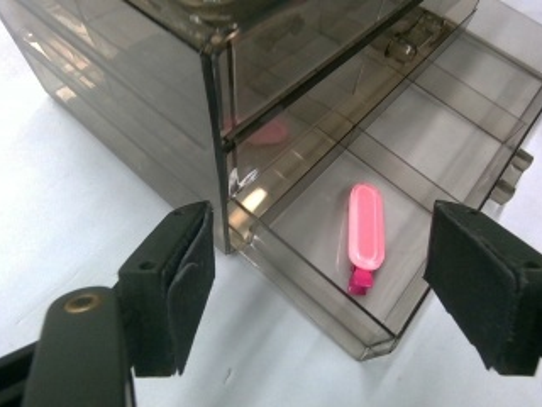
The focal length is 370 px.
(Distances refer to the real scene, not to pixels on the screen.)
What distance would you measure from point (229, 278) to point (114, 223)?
5.7cm

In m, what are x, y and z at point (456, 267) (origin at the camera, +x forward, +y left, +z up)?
(0.081, -0.042, -0.014)

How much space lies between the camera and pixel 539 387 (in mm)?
143

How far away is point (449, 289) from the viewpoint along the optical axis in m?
0.08

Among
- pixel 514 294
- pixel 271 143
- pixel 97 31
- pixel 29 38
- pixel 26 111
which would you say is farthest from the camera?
pixel 26 111

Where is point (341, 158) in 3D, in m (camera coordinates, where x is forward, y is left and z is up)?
(0.190, -0.037, 0.023)

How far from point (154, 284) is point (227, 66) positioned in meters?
0.05

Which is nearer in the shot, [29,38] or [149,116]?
[149,116]

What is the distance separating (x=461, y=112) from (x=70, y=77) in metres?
0.20

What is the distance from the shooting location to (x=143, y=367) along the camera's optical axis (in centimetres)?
6.9

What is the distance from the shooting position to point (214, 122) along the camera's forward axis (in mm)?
87

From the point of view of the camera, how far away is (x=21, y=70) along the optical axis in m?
0.20

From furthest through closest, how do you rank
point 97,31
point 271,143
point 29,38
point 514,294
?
point 29,38 > point 271,143 > point 97,31 > point 514,294

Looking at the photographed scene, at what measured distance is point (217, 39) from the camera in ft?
0.23

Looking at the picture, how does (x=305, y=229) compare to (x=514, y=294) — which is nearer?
(x=514, y=294)

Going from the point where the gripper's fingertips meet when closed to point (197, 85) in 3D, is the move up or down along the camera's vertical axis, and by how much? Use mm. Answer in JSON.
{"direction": "up", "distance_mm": 33}

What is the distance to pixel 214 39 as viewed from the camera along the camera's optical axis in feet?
0.23

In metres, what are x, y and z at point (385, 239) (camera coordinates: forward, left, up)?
(0.170, -0.053, -0.017)

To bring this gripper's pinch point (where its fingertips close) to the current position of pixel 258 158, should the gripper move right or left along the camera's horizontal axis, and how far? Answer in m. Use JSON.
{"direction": "left", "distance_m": 0.019}

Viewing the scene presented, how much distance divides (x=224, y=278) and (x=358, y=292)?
2.21 inches

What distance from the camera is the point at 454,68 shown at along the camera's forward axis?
0.23 m

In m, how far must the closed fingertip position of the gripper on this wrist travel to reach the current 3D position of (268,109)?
0.04

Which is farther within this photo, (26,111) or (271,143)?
(26,111)

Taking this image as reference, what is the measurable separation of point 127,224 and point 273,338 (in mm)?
80

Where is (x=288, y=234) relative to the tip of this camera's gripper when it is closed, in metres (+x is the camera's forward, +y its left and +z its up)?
(0.054, 0.006, -0.007)

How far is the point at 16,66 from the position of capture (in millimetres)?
204

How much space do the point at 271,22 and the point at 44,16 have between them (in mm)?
83
